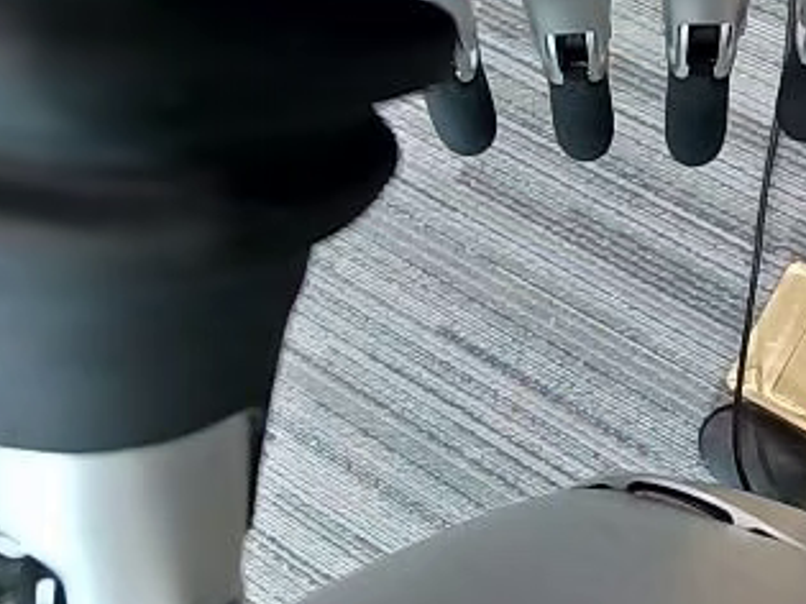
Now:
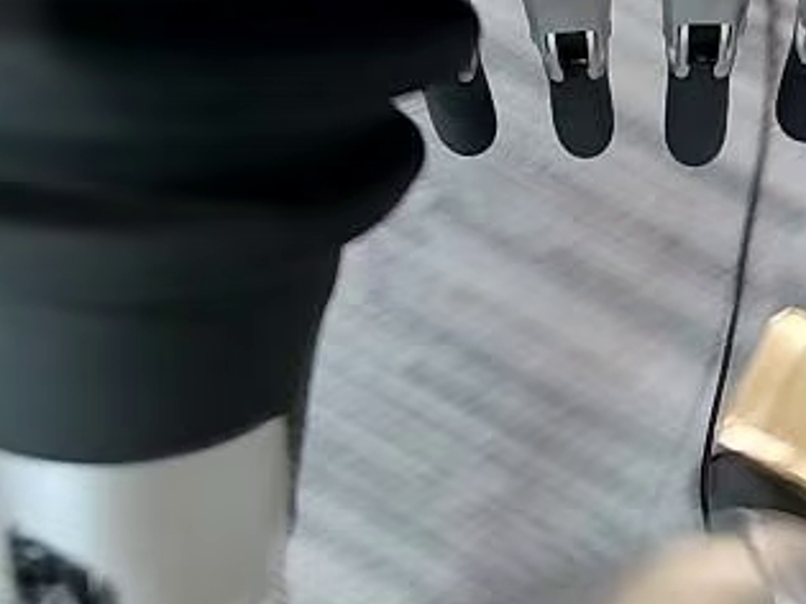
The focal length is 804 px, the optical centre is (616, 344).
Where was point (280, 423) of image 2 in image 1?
on the gripper
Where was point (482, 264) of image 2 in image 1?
[503, 227]
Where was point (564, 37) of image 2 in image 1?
on the gripper
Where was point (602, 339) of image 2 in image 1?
[613, 295]
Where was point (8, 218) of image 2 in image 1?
on the gripper
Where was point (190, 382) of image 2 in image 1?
on the gripper
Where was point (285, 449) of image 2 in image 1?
on the gripper
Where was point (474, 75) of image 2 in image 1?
on the gripper
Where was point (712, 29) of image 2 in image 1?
on the gripper
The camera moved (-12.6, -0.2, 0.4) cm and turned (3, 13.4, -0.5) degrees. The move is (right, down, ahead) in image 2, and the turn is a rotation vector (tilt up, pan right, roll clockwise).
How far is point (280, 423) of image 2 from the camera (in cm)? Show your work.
Match in image 1: it moves with the camera, so can't triangulate
Depth by eye ≈ 7.2 cm
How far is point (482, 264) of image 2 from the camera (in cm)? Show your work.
Match in image 1: (503, 227)
Lens distortion: small
With the camera's turn undone = (503, 227) rotated by (-3, -13.4, 0.5) degrees = (303, 262)
Parallax in x = 303 - 482 = -179 px
Pixels from centre = 303 - 616 = -313 px
Depth = (focal length · move right - pixels from centre · move ahead) / parallax = (804 · (-12.6) - (-313) · 0.4) / (-179) = (-10130.4 - (-125.2)) / (-179) = -10005.2 / (-179) = 55.9 cm
